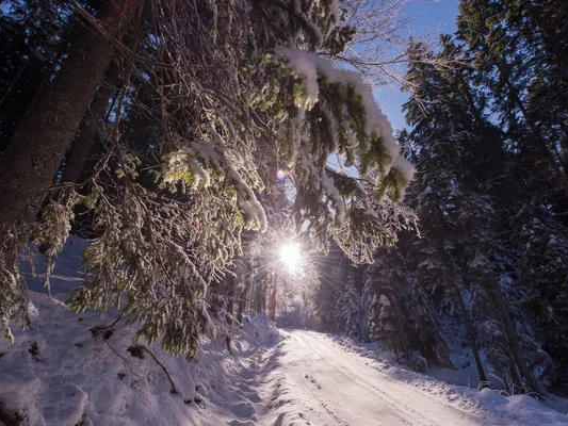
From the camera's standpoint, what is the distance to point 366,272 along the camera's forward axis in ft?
72.0

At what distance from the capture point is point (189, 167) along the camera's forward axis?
97.2 inches

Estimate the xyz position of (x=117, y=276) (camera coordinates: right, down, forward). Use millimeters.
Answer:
(-2369, 900, 3983)

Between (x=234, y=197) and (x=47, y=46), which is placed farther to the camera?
(x=47, y=46)

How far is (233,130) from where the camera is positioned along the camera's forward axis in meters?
3.00

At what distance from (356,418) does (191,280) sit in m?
5.79

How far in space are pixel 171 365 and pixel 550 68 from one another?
59.4ft

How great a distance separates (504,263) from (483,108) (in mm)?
10690

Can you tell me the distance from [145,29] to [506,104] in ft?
66.7

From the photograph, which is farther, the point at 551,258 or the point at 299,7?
the point at 551,258

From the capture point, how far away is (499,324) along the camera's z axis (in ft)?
43.9

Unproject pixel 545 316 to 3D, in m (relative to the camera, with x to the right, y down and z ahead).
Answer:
(11.91, 4.73, 12.79)

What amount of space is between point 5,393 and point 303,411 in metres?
5.74

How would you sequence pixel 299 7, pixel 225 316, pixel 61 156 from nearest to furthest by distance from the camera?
pixel 299 7
pixel 61 156
pixel 225 316

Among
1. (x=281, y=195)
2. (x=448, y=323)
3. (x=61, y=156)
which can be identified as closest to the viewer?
(x=61, y=156)

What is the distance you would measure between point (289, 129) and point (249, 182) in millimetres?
1431

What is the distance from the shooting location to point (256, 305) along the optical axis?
144 feet

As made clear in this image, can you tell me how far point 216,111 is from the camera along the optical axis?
2922mm

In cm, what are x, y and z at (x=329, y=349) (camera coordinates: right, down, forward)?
(330, 984, 2015)

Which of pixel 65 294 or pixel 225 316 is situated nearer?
pixel 65 294

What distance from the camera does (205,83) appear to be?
10.4 ft

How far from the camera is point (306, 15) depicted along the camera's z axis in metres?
2.65

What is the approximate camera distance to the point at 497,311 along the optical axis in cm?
1395
